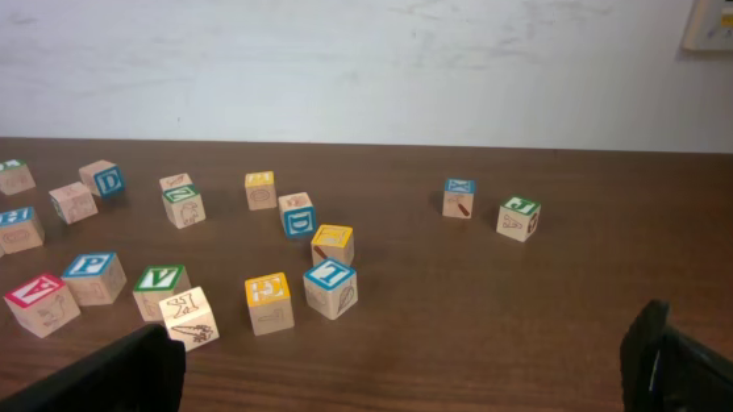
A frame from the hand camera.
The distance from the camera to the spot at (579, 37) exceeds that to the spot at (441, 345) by 214 mm.
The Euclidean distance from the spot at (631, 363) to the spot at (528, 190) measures 441 mm.
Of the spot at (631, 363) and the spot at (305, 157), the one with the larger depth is the spot at (305, 157).
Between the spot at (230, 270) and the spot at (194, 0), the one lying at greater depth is the spot at (194, 0).
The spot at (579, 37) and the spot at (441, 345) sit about 437 mm from each other.
